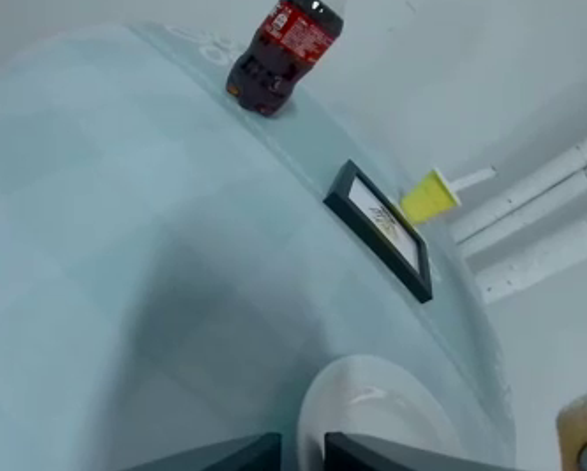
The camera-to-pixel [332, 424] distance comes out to 105 millimetres.
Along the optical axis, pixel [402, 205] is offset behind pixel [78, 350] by 351 millimetres.
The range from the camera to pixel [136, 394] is 72 millimetres.
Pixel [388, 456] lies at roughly 61 millimetres from the camera.
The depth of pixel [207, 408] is 83 millimetres.
